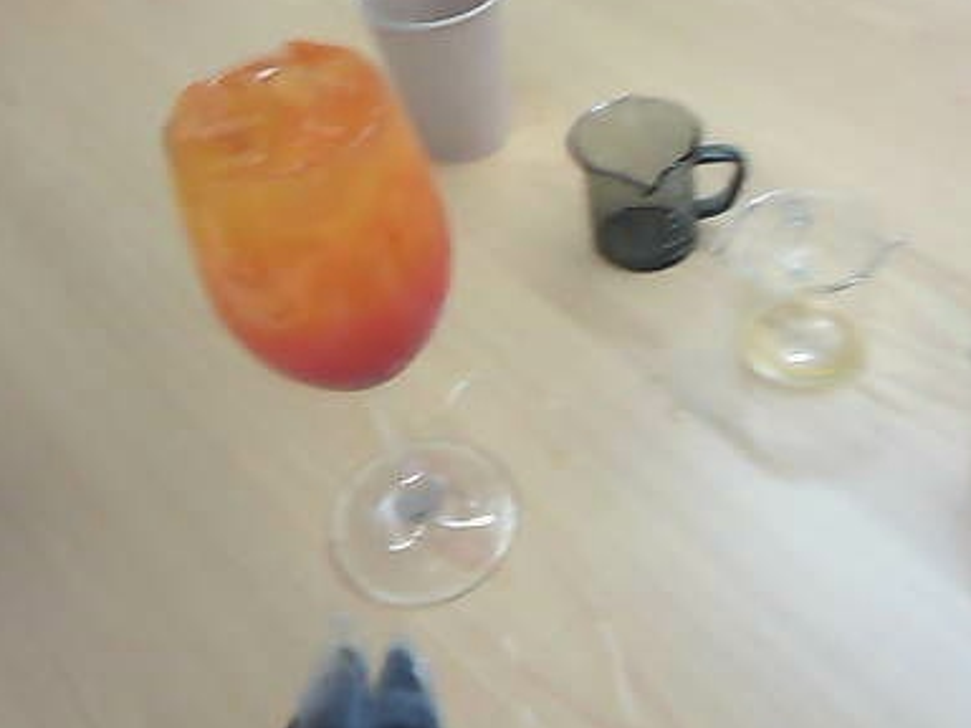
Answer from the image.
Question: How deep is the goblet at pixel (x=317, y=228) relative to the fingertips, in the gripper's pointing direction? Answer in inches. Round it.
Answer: Around 8 in.

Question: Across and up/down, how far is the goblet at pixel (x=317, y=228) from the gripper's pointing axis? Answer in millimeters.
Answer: Left by 40 mm, down by 80 mm.

